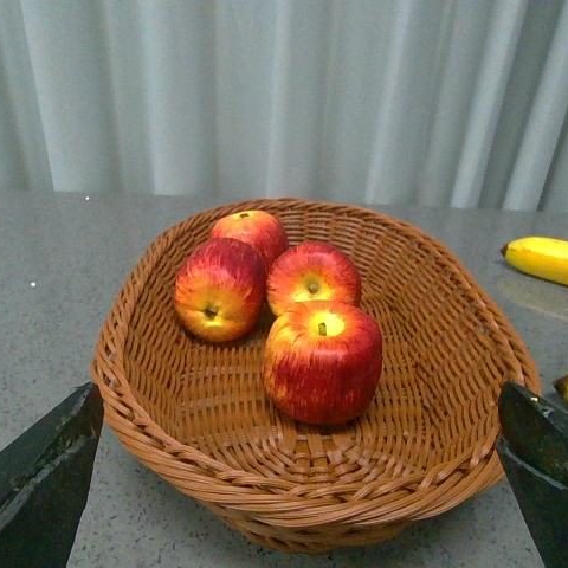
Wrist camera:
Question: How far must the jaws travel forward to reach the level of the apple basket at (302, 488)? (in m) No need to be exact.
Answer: 0.04m

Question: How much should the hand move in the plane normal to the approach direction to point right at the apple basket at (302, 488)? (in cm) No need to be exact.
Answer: right by 1cm; down by 8cm

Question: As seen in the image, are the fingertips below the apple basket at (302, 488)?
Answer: no

